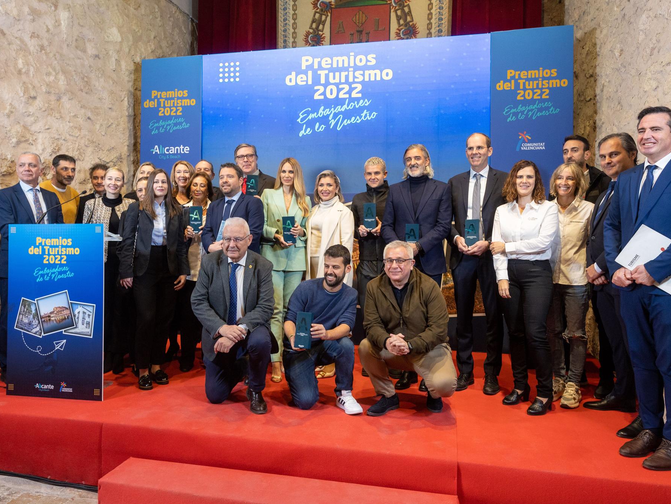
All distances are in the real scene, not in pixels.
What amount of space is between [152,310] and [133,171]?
3.01 m

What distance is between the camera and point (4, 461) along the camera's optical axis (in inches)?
113

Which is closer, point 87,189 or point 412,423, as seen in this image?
point 412,423

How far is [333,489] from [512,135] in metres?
3.66

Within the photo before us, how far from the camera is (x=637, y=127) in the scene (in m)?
2.48

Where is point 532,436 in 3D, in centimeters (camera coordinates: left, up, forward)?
(-102, -96, 263)

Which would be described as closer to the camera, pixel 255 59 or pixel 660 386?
pixel 660 386

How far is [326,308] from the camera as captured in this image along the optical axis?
123 inches

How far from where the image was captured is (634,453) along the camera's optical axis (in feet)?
7.93

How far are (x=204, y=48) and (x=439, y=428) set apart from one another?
5.91 m

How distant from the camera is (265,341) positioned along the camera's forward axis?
3.00 metres

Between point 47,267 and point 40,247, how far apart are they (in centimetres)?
14

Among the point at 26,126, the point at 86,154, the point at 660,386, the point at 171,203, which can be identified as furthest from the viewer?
the point at 86,154

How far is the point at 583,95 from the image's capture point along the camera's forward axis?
4812 mm

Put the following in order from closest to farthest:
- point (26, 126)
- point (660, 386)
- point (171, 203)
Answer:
1. point (660, 386)
2. point (171, 203)
3. point (26, 126)

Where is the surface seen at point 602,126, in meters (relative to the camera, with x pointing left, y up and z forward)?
(-2.32, 1.09, 4.38)

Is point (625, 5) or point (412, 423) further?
point (625, 5)

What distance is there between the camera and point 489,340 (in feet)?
11.1

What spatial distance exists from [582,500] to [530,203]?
1.63 meters

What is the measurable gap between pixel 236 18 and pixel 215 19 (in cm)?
32

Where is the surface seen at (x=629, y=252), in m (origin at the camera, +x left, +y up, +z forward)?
(-1.44, 0.00, 2.47)

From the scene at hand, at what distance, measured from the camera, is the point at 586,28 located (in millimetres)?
4823

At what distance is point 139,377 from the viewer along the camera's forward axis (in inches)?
135
